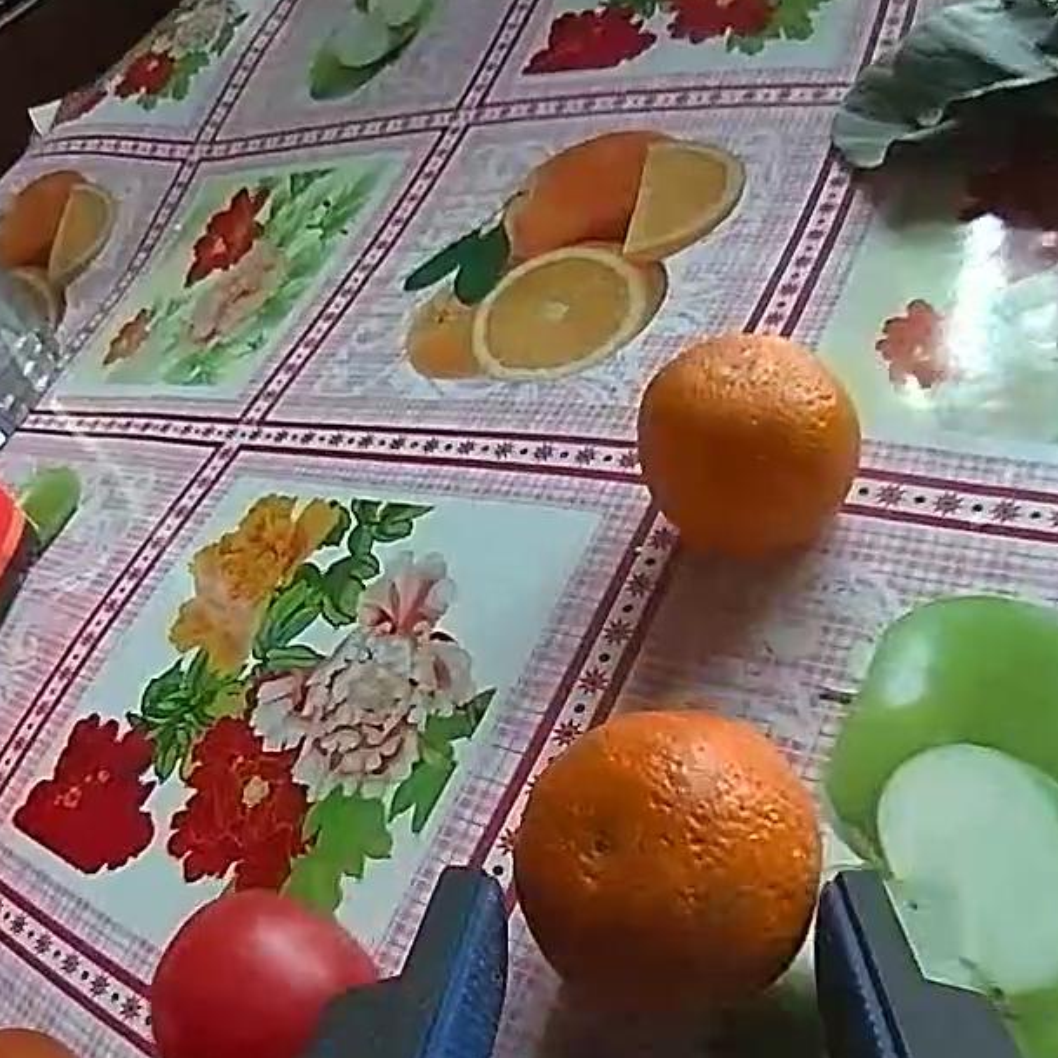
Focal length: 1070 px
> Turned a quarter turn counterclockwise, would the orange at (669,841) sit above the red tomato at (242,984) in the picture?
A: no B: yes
B
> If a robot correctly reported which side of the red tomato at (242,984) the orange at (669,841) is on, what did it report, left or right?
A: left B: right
B
